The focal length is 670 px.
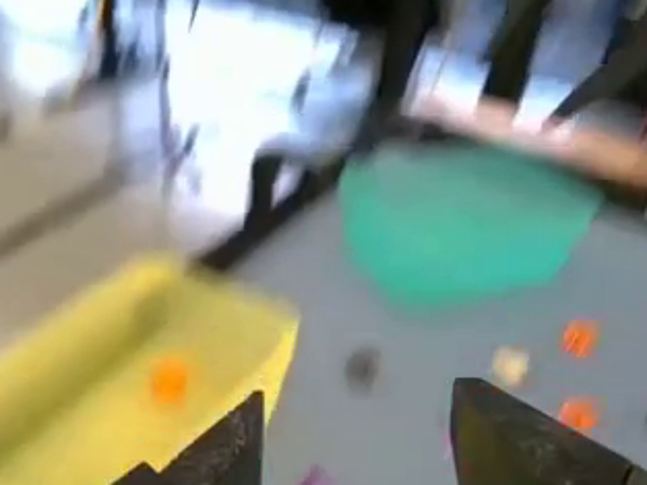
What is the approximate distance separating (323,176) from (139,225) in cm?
159.1

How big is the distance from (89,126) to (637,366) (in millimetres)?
2563

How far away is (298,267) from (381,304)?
8.0 centimetres

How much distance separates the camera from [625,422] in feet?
1.489

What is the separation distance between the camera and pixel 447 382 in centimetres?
47.0

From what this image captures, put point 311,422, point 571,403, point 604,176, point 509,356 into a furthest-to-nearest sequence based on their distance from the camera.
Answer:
point 604,176 > point 509,356 > point 571,403 > point 311,422

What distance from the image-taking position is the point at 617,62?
33.7 cm

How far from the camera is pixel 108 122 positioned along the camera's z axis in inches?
108.54

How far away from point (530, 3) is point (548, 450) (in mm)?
318

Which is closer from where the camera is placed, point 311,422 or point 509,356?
point 311,422

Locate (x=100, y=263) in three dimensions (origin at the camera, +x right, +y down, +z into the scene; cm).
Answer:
(-66.1, 6.2, 193.9)

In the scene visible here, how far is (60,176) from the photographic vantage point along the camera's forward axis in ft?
7.736

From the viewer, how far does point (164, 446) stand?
0.395 metres

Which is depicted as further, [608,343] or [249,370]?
[608,343]

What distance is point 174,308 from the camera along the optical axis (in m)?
0.449

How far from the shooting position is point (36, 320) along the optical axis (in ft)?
5.560

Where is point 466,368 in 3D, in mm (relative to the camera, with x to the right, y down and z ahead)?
(102, 92, 484)

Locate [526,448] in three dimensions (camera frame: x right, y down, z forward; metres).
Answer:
(0.024, 0.024, 0.079)

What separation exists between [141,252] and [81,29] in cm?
217.8

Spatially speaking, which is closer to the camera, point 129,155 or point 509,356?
point 509,356

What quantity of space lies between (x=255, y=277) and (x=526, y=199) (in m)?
0.268

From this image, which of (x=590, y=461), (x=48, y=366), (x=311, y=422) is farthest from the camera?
(x=311, y=422)

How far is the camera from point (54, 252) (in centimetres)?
196.5
